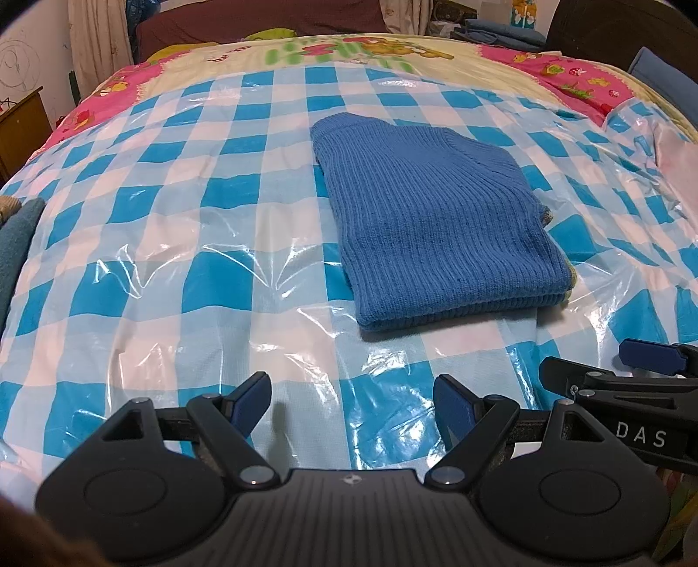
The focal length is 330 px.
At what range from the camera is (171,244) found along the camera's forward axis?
24.0 cm

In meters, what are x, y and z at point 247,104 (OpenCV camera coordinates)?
(-0.161, -0.312, 0.418)

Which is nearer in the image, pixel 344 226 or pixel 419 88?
pixel 344 226

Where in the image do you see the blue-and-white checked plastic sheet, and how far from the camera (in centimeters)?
(174, 244), 24.0 centimeters

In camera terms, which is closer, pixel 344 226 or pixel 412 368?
pixel 412 368

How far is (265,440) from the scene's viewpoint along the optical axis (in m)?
0.163

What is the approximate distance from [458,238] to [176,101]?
51.5 centimetres

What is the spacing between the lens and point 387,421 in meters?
0.172

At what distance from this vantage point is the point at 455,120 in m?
0.393

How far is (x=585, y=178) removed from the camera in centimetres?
34.4

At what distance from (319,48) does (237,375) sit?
0.892m

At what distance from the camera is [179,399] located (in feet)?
0.559

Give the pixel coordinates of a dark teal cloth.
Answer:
[15,244]

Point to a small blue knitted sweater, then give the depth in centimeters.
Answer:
(432, 218), 20.6 centimeters

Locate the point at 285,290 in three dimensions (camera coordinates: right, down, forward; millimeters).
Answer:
(-46, -10, 227)

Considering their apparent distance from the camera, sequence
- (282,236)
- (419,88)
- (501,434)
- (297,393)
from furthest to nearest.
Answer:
(419,88)
(282,236)
(297,393)
(501,434)

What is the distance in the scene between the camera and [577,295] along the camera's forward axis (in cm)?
21.6

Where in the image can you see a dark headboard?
[610,35]

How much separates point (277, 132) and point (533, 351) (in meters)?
0.373

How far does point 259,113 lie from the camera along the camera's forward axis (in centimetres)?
40.4

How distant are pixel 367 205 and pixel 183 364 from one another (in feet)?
0.528
